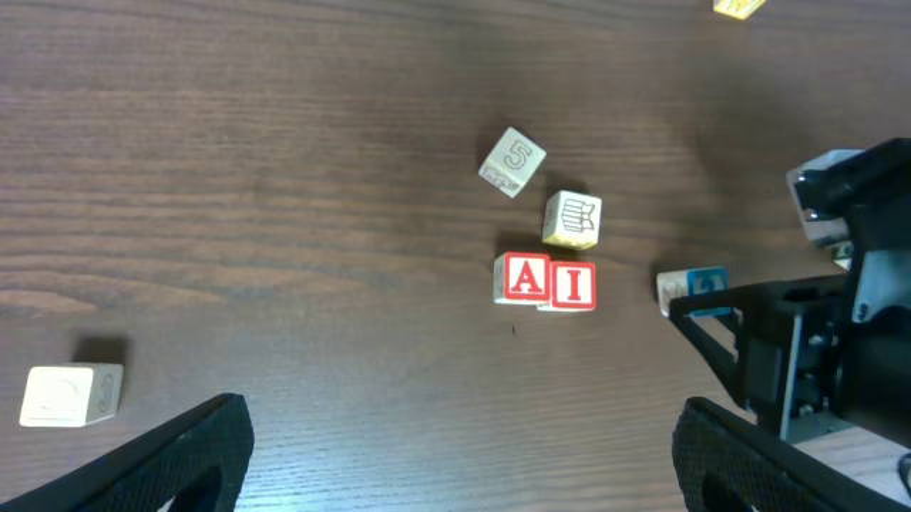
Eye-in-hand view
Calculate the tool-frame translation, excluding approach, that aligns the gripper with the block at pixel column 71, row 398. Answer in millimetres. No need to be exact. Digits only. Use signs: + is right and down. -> -202, 99
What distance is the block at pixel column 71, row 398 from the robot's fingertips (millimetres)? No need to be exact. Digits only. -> 250
